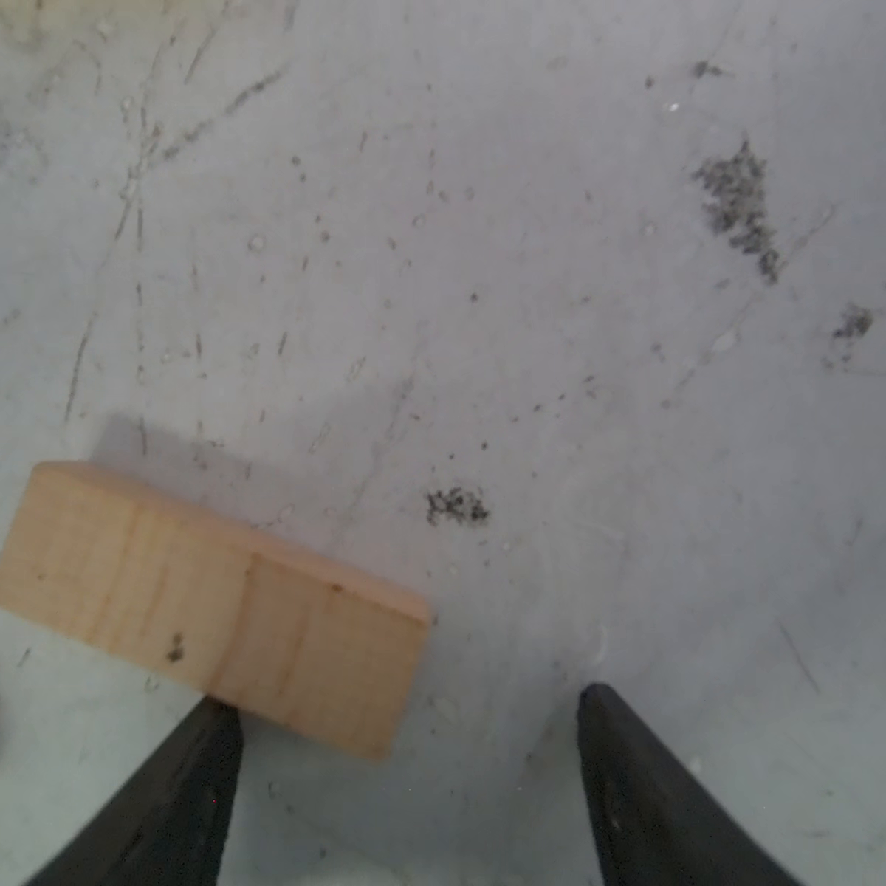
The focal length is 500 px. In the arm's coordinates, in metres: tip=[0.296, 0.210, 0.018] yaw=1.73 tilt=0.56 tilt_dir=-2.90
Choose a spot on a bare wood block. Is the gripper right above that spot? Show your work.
Bare wood block: at (155, 579)
Going straight down, the gripper lands at: (399, 713)
Error right in the image ~ -0.043 m
Error up in the image ~ 0.025 m
Image right, in the arm's axes = (cos(yaw), sin(yaw)) = (cos(1.73), sin(1.73)) = (-0.159, 0.987)
Image up, in the arm's axes = (-sin(yaw), cos(yaw)) = (-0.987, -0.159)
Move = error right * image right + error up * image up = -0.043 * (-0.159, 0.987) + 0.025 * (-0.987, -0.159) = (-0.018, -0.046) m
New position = tip + move = (0.296, 0.210) + (-0.018, -0.046) = (0.278, 0.164) m
Distance to move = sqrt((-0.018)**2 + (-0.046)**2) = 0.049 m
Lined up (within 0.02 m)? 0.049 >= 0.02, so no
